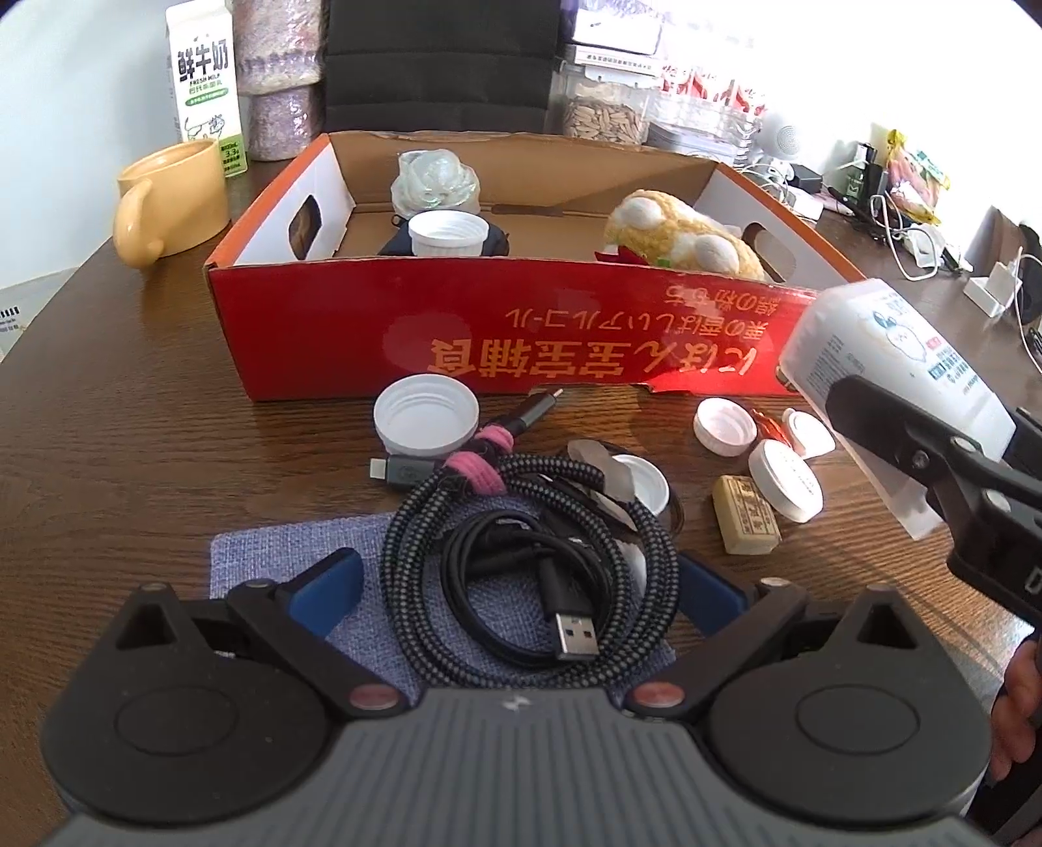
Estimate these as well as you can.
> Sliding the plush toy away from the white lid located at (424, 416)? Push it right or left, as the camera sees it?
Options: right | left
right
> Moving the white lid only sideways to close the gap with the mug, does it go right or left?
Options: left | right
left
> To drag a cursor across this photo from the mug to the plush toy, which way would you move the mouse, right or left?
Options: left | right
right
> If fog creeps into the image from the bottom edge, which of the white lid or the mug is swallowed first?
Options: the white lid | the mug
the white lid
